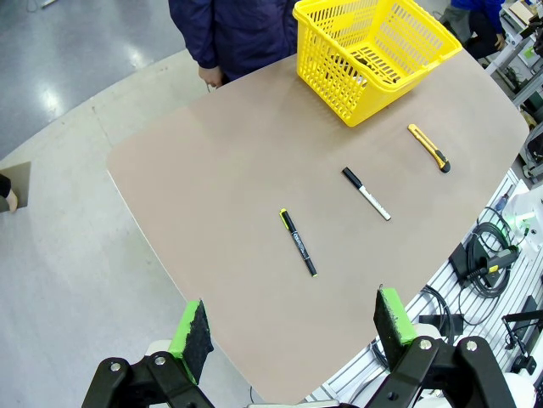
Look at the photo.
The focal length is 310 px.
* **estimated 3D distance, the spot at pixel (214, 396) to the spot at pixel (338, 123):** 121.7 cm
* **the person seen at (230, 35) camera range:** 71.8 cm
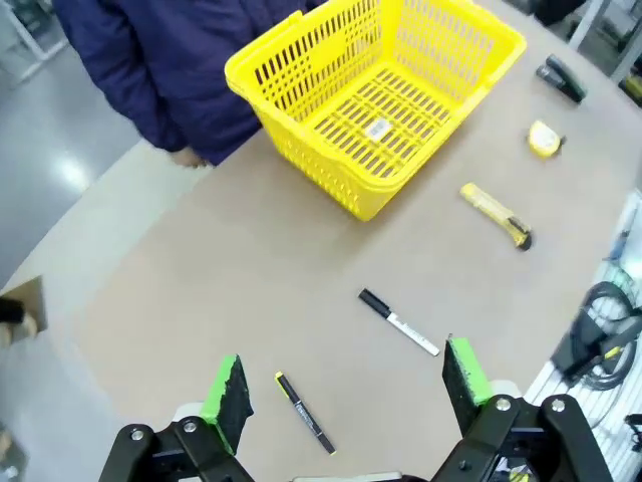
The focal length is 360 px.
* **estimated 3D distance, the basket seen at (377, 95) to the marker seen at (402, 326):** 38.9 cm
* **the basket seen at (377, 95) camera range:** 59.4 cm
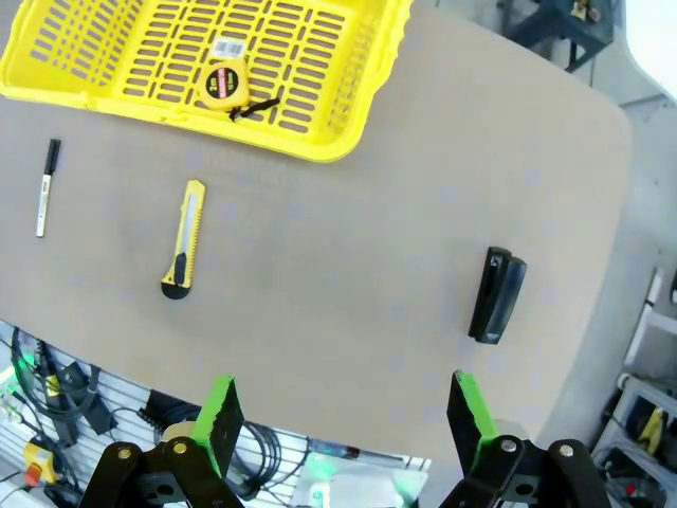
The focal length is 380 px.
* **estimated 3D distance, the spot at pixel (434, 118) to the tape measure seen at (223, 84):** 25.1 cm
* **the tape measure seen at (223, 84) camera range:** 38.6 cm
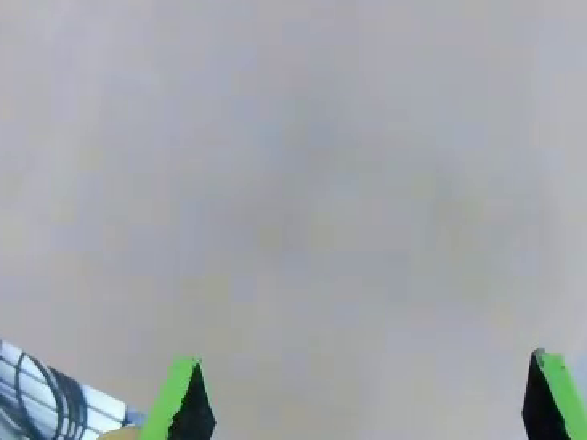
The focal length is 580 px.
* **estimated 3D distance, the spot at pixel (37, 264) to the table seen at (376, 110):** 28.2 cm
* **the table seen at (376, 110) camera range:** 39.9 cm
